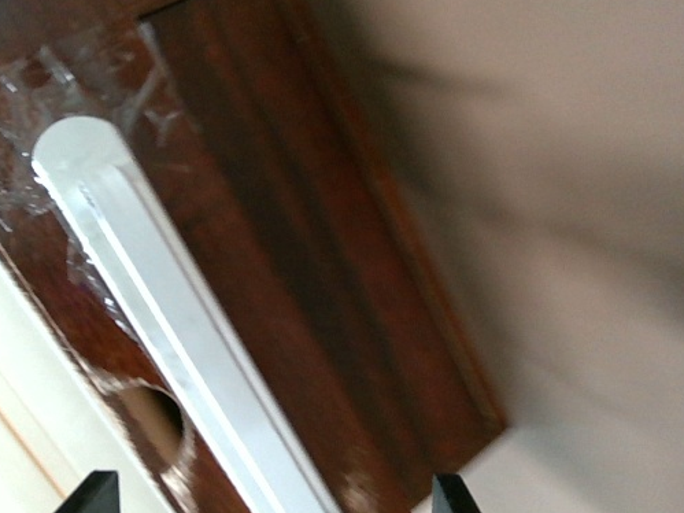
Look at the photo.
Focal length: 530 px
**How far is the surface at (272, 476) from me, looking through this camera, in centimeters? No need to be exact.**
The surface at (272, 476) sits about 19 cm away.

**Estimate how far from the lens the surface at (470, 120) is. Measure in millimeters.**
The camera is 251 mm from the surface at (470, 120).

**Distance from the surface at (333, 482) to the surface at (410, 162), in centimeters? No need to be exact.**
18 cm or so.

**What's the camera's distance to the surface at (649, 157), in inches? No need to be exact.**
7 in.

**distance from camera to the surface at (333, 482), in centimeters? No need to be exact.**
Roughly 23 cm.

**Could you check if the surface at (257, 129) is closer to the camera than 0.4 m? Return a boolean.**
True

